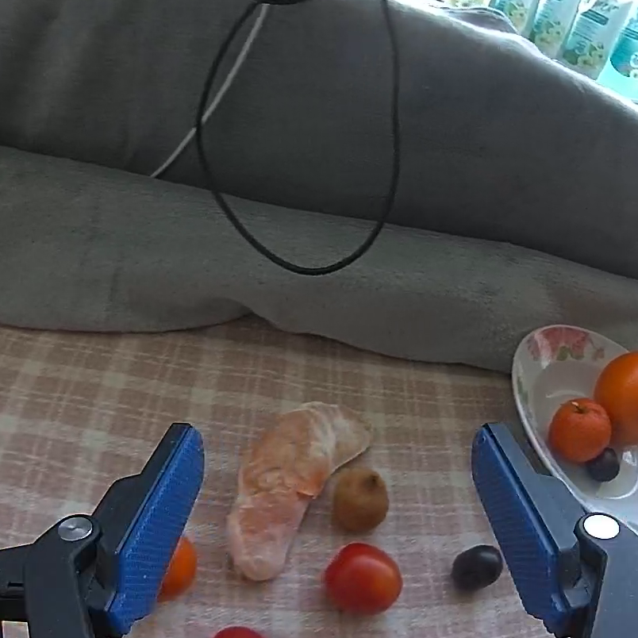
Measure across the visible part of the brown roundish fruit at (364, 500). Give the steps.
True size ≈ 2.6 cm
Edges: (332, 500), (389, 500)
Apparent size = 389 - 332 = 57 px
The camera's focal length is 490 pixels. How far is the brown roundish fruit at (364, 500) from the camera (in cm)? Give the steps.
Distance from the camera = focal length × true size / apparent size = 490 × 2.6 / 57 = 22.4 cm
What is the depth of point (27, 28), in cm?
19.7
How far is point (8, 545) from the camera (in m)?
0.154
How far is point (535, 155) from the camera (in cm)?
28.4
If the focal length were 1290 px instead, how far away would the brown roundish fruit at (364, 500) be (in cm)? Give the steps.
Distance from the camera = focal length × true size / apparent size = 1290 × 2.6 / 57 = 58.8 cm
